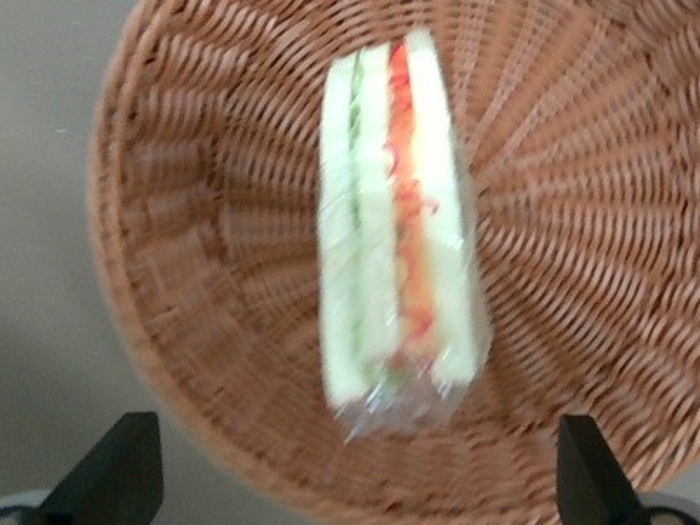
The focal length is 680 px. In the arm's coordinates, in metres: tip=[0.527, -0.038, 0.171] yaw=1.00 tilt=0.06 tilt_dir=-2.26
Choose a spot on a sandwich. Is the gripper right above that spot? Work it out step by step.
Sandwich: at (396, 235)
Where the gripper would land: (383, 357)
Offset right in the image: about 0.002 m
Offset up in the image: about 0.034 m
Image right, in the arm's axes = (cos(yaw), sin(yaw)) = (cos(1.00), sin(1.00)) = (0.540, 0.841)
Image up, in the arm's axes = (-sin(yaw), cos(yaw)) = (-0.841, 0.540)
Move = offset right * image right + offset up * image up = 0.002 * (0.540, 0.841) + 0.034 * (-0.841, 0.540) = (-0.028, 0.020) m
Goal = tip + move = (0.527, -0.038) + (-0.028, 0.020) = (0.499, -0.018) m
Length of the move = sqrt((-0.028)^2 + 0.020^2) = 0.034 m
Lined up (within 0.02 m)? 0.034 >= 0.02, so no
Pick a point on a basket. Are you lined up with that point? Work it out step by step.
Basket: at (636, 131)
Where the gripper would land: (383, 357)
Offset right in the image: about 0.103 m
Offset up in the image: about 0.063 m
Image right, in the arm's axes = (cos(yaw), sin(yaw)) = (cos(1.00), sin(1.00)) = (0.540, 0.841)
Image up, in the arm's axes = (-sin(yaw), cos(yaw)) = (-0.841, 0.540)
Move = offset right * image right + offset up * image up = 0.103 * (0.540, 0.841) + 0.063 * (-0.841, 0.540) = (0.003, 0.121) m
Goal = tip + move = (0.527, -0.038) + (0.003, 0.121) = (0.530, 0.083) m
Length of the move = sqrt(0.003^2 + 0.121^2) = 0.121 m
Lined up (within 0.02 m)? 0.121 >= 0.02, so no
